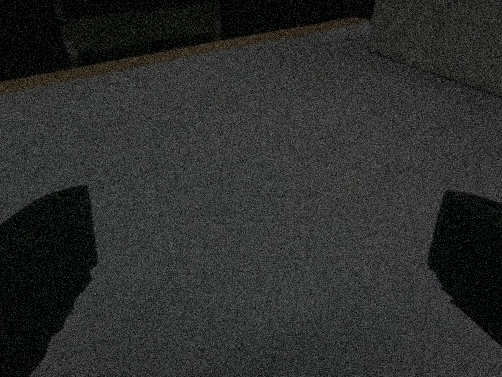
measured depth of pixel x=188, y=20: 1.76m.
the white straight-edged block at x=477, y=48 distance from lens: 0.38m.
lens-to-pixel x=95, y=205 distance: 0.23m.
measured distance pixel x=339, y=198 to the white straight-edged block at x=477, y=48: 0.28m.
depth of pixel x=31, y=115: 0.32m.
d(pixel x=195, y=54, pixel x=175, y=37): 1.45m.
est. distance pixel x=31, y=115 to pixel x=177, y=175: 0.18m.
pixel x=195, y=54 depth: 0.50m.
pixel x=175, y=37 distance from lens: 1.78m.
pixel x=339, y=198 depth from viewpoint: 0.24m.
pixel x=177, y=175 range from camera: 0.26m.
